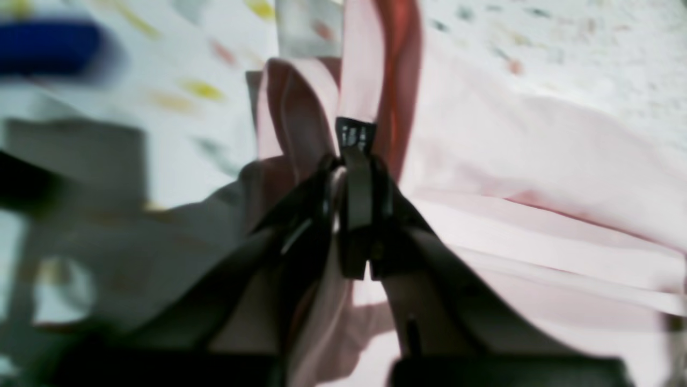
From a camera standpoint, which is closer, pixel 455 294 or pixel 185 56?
pixel 455 294

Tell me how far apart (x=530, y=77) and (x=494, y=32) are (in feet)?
0.128

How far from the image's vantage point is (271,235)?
0.248ft

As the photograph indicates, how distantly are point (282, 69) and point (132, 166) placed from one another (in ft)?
0.243

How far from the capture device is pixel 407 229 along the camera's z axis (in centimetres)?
8.3

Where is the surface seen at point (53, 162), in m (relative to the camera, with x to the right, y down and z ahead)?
(-0.106, -0.012, 0.103)

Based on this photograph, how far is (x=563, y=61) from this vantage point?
21.5 cm

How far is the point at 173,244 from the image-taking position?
0.366 feet

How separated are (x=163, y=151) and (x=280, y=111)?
5.0 centimetres

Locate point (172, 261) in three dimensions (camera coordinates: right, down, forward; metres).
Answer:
(-0.068, 0.025, 0.111)

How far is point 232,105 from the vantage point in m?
0.126

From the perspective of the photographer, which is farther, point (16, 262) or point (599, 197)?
point (599, 197)

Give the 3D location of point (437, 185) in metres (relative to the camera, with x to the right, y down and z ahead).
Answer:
(0.049, -0.006, 0.162)

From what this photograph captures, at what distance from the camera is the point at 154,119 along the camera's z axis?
0.114 metres

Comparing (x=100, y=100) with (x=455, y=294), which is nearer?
(x=455, y=294)

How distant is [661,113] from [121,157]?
390 millimetres

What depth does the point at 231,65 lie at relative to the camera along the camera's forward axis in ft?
0.419

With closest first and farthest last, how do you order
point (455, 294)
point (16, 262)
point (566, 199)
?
point (455, 294) < point (16, 262) < point (566, 199)

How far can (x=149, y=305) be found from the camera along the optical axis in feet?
0.349

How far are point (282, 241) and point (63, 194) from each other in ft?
0.297

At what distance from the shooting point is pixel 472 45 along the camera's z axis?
0.186m

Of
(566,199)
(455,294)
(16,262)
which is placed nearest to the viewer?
(455,294)

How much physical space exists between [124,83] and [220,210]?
0.201 ft
